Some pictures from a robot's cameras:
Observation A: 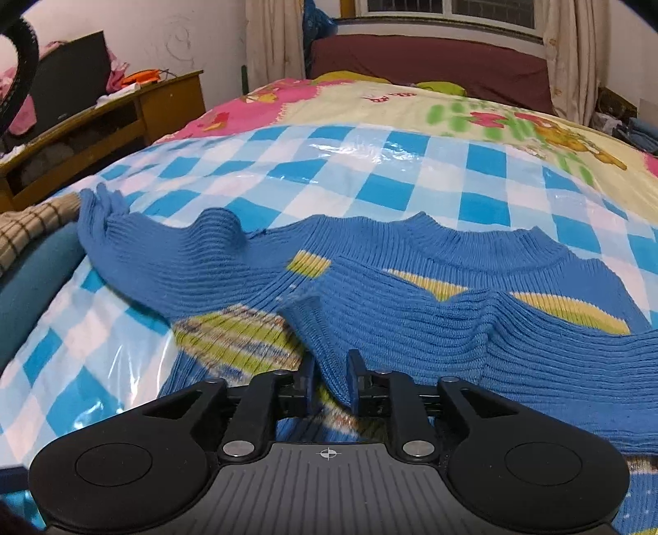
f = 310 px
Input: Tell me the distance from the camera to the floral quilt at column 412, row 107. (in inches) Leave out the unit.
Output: 23.8
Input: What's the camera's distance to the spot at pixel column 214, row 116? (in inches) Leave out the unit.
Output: 27.5
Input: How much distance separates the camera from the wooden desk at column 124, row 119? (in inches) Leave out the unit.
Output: 35.7
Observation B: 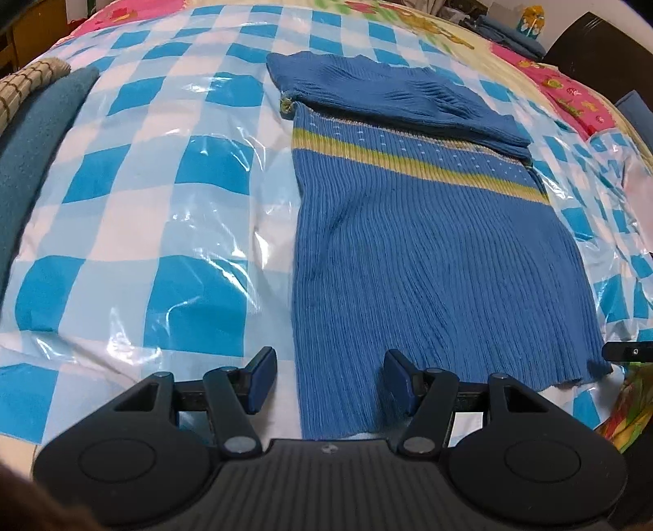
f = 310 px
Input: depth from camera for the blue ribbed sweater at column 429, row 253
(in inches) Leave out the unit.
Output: 8.2
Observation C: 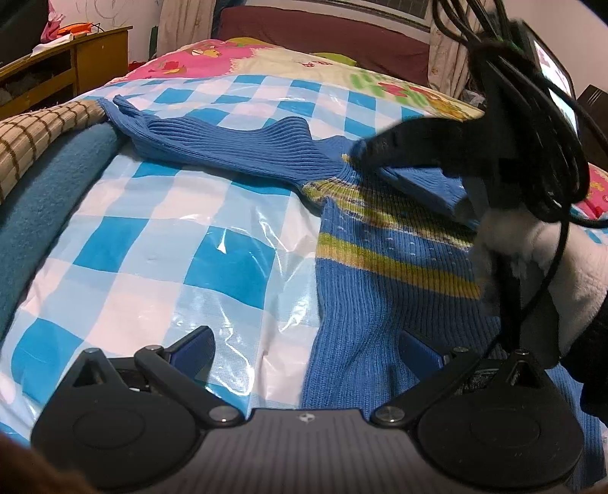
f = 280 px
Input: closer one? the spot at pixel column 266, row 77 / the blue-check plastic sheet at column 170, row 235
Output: blue-check plastic sheet at column 170, row 235
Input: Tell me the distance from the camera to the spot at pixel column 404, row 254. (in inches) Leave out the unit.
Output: 9.0
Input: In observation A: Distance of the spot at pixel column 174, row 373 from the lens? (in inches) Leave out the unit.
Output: 6.2
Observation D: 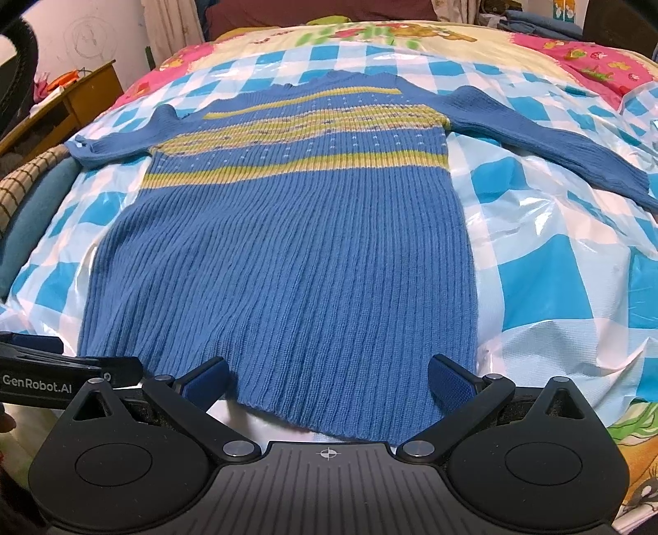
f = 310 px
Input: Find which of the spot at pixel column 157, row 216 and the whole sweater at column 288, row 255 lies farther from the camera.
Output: spot at pixel column 157, row 216
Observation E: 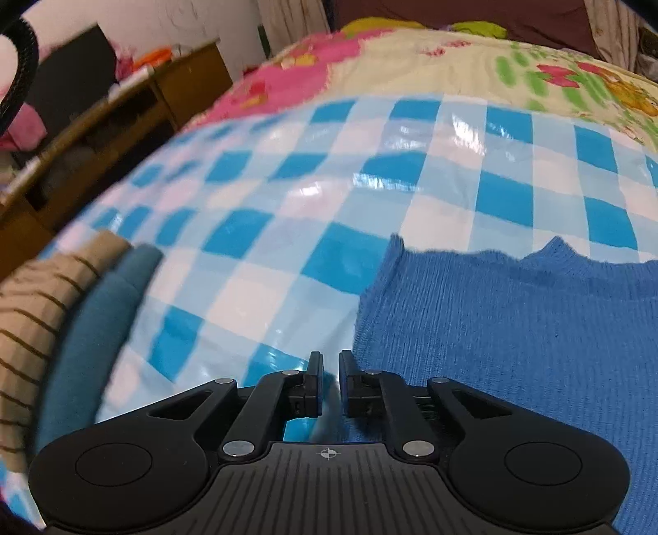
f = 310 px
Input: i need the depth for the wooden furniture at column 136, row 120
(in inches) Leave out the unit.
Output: 32.7
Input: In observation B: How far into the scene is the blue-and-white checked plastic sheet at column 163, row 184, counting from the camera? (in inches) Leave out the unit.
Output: 7.0
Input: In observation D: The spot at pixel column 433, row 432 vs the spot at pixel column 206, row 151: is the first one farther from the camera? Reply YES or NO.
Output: NO
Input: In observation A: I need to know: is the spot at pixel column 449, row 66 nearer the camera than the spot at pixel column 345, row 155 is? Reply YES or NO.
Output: NO
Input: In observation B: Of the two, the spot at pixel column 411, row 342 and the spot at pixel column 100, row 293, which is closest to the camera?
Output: spot at pixel column 100, row 293
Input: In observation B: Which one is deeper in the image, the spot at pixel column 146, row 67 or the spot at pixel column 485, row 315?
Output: spot at pixel column 146, row 67
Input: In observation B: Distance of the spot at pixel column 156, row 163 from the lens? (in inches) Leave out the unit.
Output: 7.3
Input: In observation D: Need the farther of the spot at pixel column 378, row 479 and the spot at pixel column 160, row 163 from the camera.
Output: spot at pixel column 160, row 163
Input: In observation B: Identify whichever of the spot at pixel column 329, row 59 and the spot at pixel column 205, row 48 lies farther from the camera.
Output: spot at pixel column 329, row 59
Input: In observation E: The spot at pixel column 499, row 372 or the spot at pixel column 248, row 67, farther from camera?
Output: spot at pixel column 248, row 67
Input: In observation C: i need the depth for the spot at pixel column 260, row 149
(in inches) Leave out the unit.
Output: 10.3
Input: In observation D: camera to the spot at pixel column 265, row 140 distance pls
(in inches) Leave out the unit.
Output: 11.9
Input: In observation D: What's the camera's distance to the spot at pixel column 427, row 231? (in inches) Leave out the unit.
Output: 7.7
